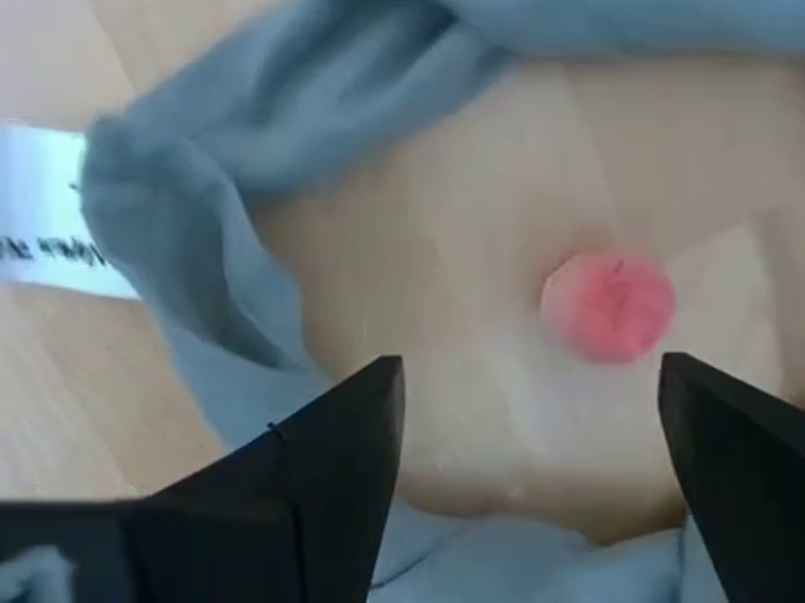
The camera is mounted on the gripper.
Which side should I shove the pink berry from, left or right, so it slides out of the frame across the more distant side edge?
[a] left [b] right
b
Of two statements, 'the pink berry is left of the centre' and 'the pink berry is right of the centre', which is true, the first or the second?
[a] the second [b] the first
a
